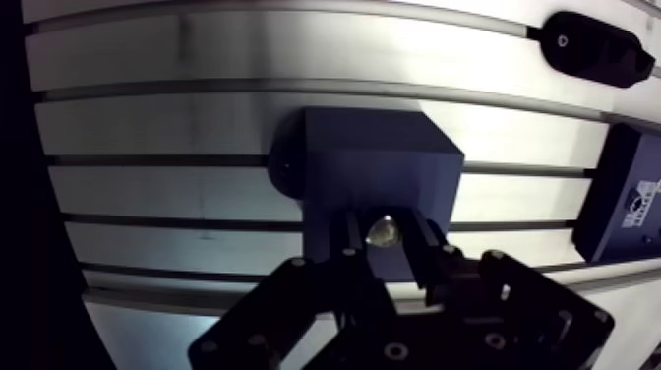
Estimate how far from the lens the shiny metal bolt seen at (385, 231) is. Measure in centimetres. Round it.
17
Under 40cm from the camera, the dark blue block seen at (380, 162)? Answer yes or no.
Yes.
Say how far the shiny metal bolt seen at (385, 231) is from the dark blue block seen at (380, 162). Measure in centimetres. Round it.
3
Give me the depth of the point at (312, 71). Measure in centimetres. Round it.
22
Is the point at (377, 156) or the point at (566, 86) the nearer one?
point at (377, 156)
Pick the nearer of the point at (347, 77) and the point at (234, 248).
point at (347, 77)
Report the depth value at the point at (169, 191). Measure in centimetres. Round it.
25
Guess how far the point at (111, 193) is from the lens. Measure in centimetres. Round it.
25
